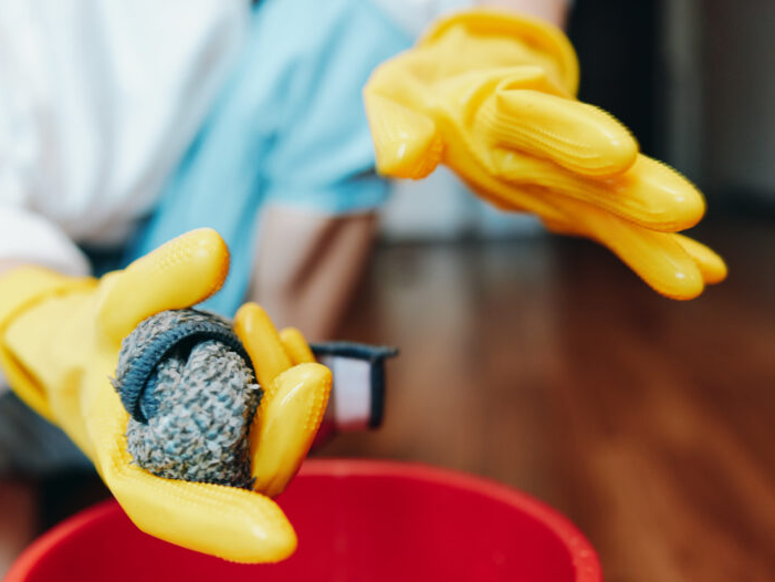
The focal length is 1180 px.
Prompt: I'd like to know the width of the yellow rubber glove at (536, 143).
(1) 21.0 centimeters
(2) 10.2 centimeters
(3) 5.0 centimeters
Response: 2

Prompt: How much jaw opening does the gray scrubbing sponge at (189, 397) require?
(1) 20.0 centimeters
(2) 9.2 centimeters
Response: 2

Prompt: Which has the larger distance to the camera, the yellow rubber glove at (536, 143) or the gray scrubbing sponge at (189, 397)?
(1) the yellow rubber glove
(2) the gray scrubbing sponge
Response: 1

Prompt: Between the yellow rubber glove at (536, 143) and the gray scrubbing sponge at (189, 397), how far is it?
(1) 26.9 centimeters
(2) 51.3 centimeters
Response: 1

